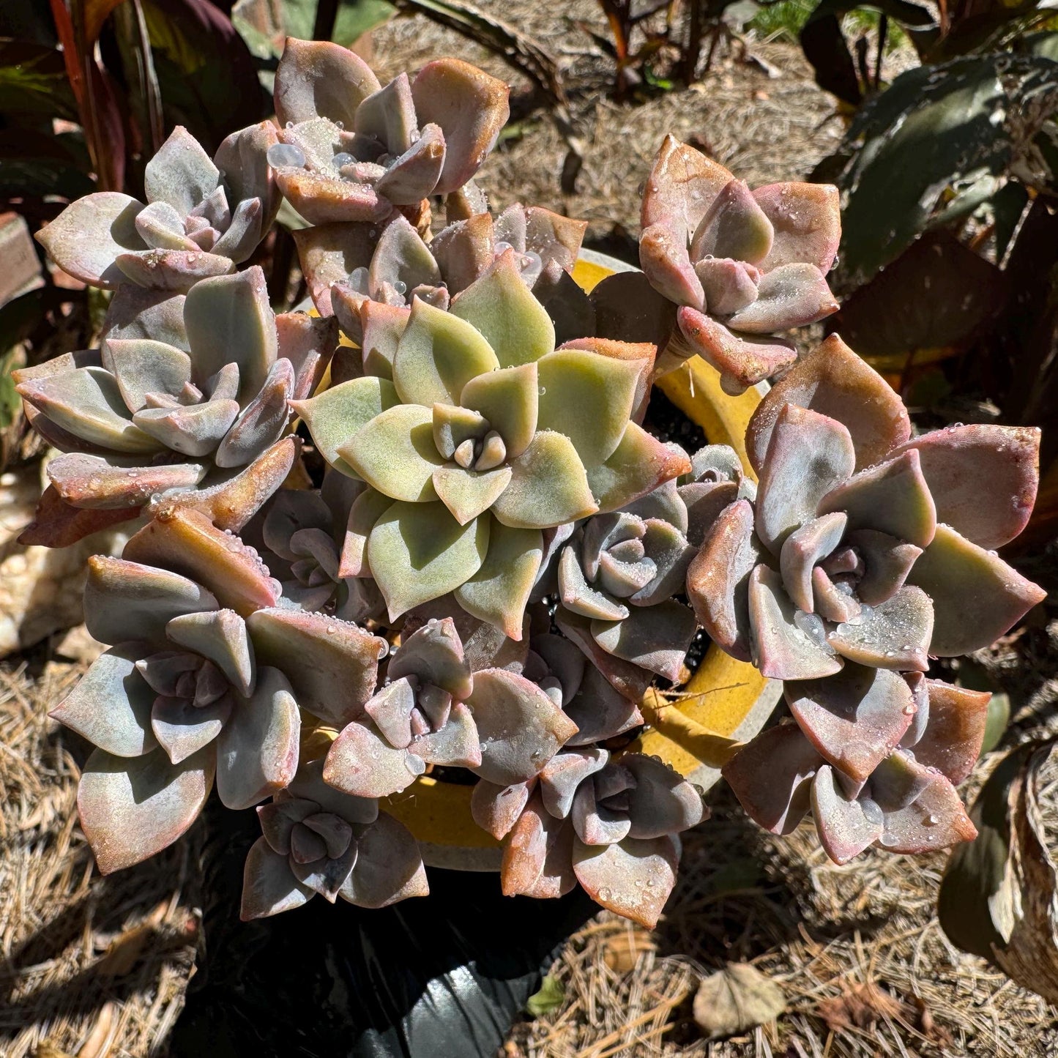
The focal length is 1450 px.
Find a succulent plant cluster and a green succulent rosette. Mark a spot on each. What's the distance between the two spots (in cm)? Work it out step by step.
Succulent plant cluster: pixel (492, 515), depth ≈ 35.8 cm
Green succulent rosette: pixel (485, 444), depth ≈ 35.0 cm
Difference in the image plane ≈ 1.7 cm
Depth difference = 35.8 - 35.0 = 0.8 cm
Total distance = sqrt(difference in the image plane^2 + depth difference^2) = sqrt(1.7^2 + 0.8^2) = 1.9 cm
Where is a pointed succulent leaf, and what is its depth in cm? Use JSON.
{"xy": [837, 402], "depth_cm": 35.7}
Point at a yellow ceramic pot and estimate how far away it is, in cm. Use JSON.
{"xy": [668, 720], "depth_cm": 46.0}
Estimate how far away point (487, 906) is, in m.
0.494
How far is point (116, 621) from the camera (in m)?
0.342
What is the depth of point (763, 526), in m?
0.345
